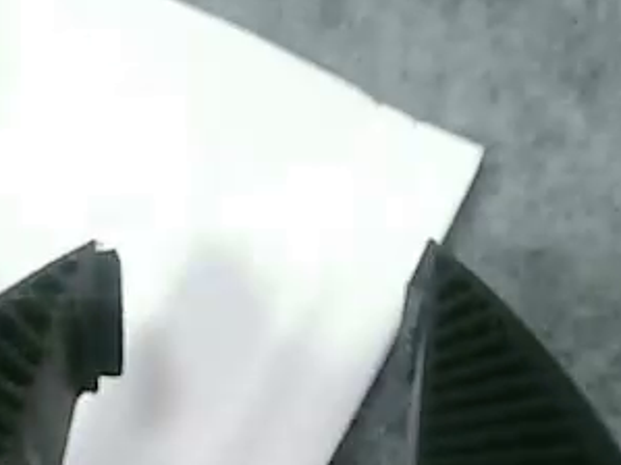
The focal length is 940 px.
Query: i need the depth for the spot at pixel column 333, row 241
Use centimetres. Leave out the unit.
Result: 13.7
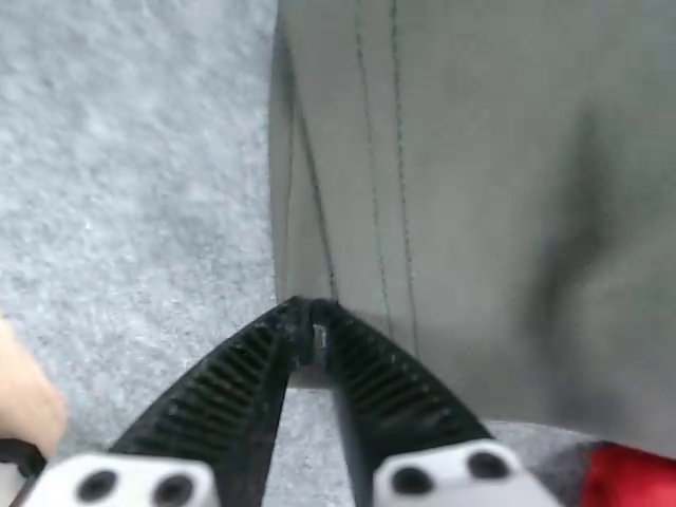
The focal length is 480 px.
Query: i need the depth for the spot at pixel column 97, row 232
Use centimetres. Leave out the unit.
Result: 13.4
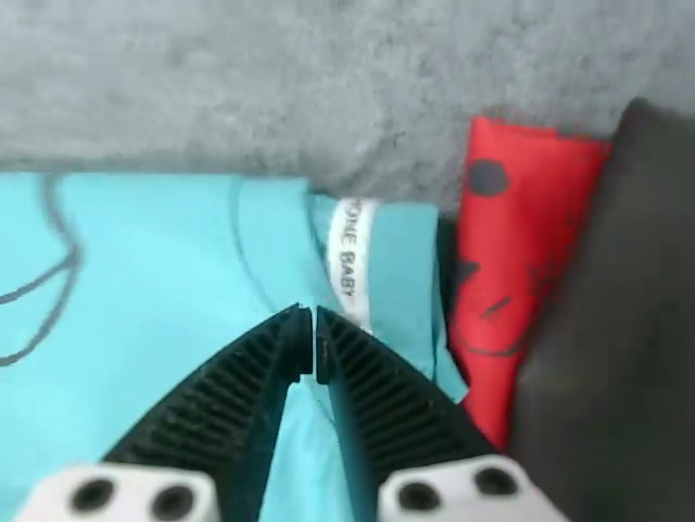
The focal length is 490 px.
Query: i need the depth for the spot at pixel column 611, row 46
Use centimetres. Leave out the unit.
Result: 12.4
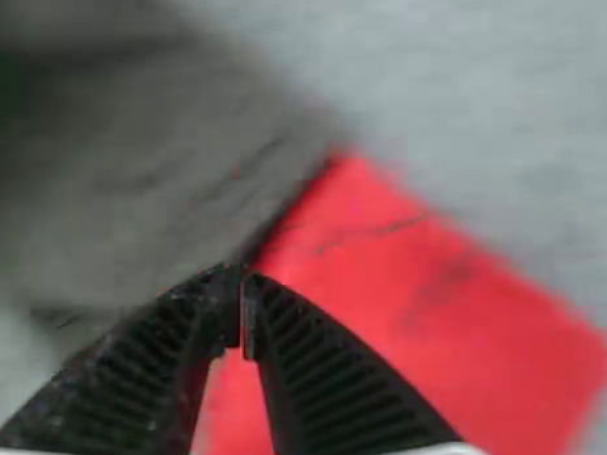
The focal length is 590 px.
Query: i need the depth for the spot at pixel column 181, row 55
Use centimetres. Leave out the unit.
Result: 24.6
